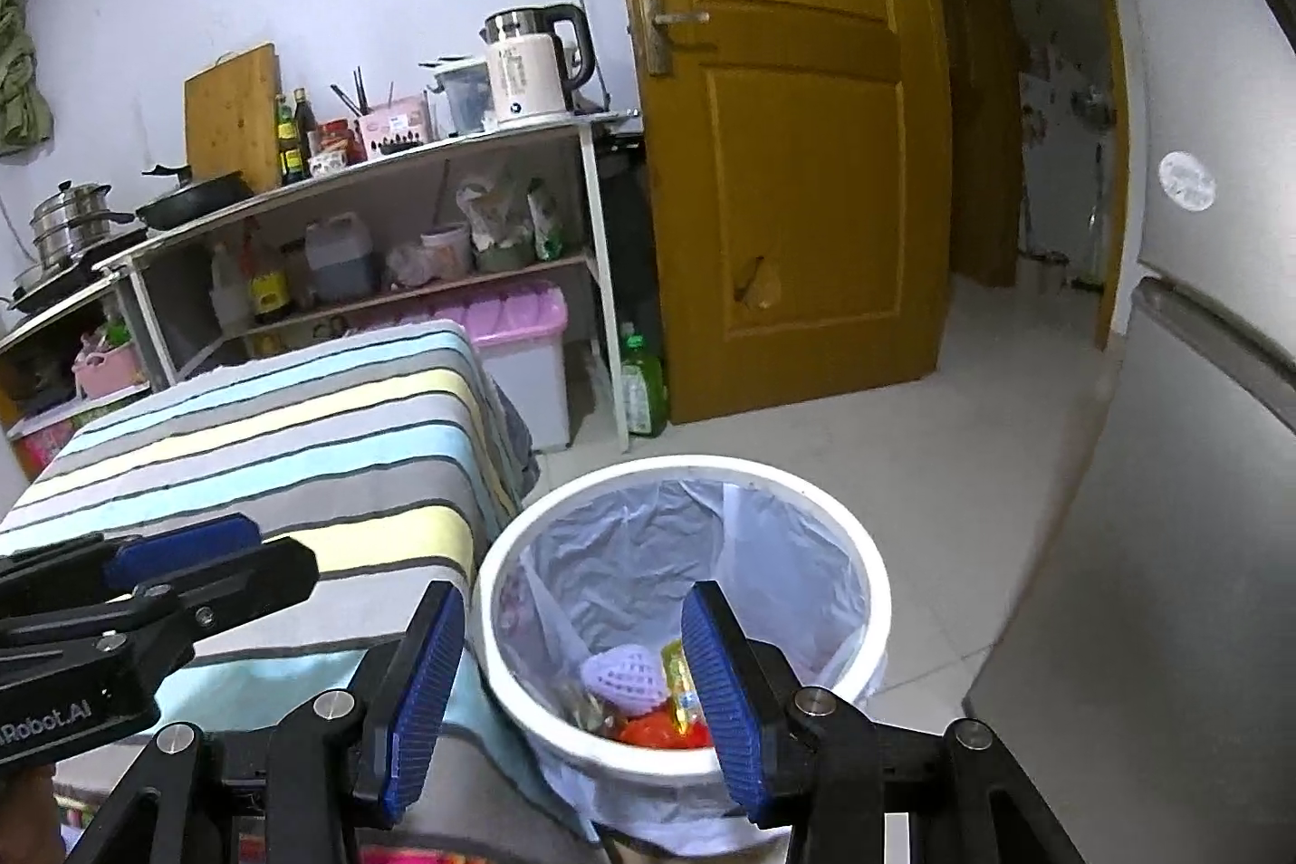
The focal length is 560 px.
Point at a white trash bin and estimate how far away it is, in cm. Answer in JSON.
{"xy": [595, 570], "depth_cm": 42.1}
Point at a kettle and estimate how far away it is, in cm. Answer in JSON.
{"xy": [529, 75], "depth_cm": 80.7}
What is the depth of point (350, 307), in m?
1.263
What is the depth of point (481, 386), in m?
0.584
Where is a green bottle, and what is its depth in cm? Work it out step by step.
Position in the image: (645, 394)
Edge pixels: (632, 330), (652, 435)
Apparent size = √((652 − 632)² + (435 − 330)²) = 107 px
Actual size ≈ 24.3 cm
Distance = focal length × actual size / apparent size = 560 × 24.3 / 107 = 127.2 cm
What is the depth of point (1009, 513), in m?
0.894
